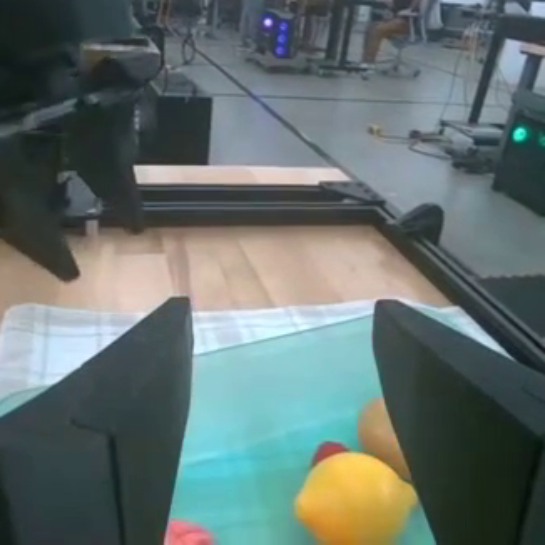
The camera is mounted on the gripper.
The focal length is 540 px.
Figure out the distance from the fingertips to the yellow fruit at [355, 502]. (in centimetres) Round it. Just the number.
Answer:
17
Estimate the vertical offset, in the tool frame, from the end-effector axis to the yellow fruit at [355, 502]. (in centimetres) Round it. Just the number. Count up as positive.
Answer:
-14
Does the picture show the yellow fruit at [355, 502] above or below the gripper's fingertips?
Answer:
below
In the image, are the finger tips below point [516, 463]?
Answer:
no
